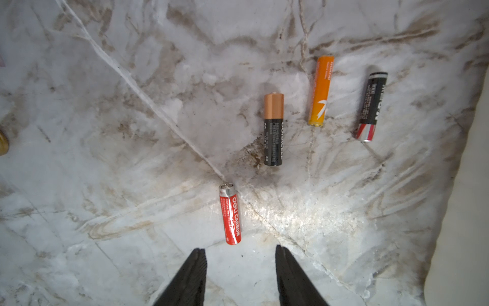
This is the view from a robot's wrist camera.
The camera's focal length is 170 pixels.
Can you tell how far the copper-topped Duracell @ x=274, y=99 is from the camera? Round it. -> 0.12 metres
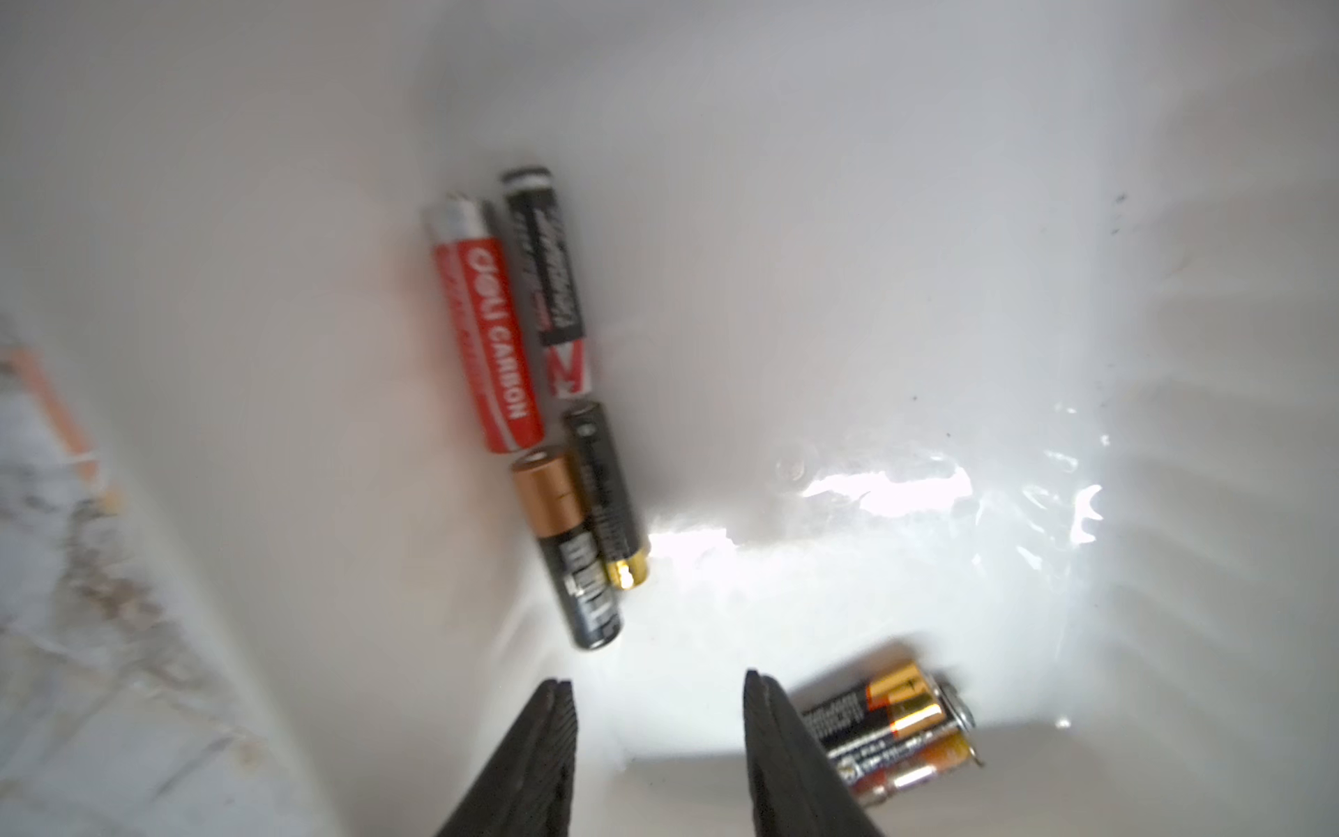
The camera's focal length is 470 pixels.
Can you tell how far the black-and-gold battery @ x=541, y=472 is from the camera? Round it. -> 0.10 metres
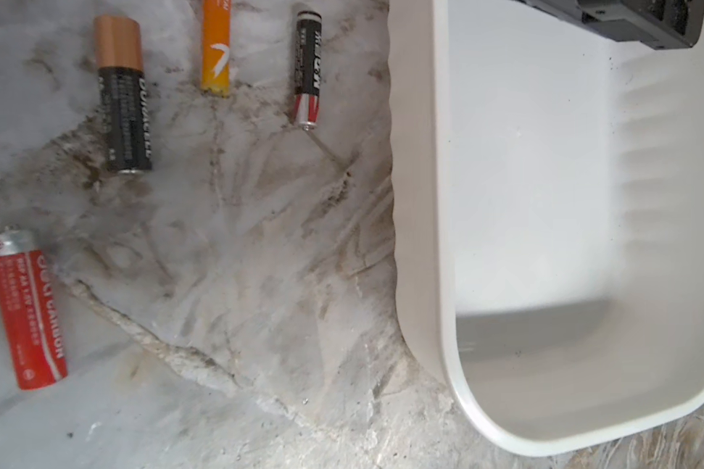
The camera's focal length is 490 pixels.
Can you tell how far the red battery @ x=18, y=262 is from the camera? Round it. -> 0.15 metres
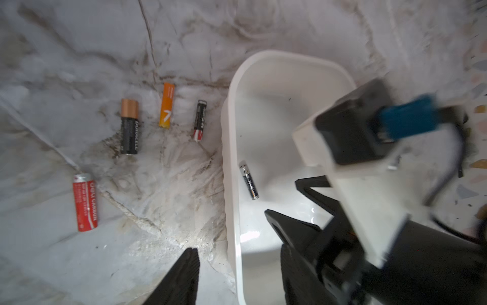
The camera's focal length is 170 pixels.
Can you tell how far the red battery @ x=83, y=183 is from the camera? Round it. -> 0.15 metres
